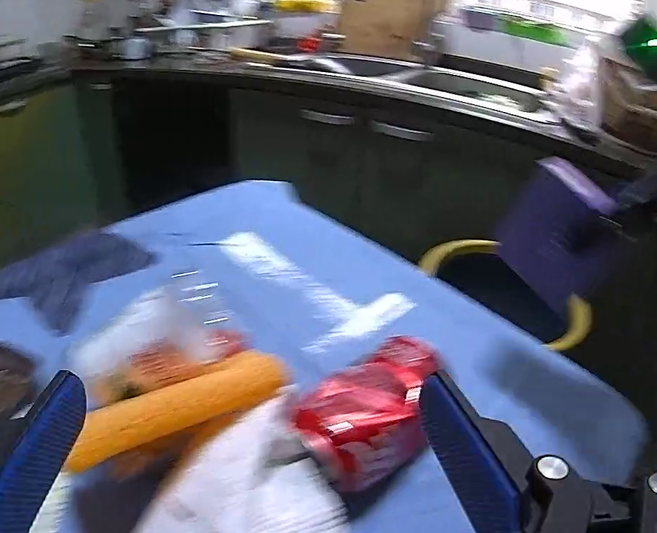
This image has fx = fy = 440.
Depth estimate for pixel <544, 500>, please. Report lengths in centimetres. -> approx. 6.7cm
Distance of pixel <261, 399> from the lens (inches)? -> approx. 9.3in
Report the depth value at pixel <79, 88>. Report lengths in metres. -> approx. 1.439m
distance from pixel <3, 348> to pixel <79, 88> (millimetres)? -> approx. 1557mm
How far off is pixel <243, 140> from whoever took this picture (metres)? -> approx. 1.148m
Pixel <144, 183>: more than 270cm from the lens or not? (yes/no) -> no
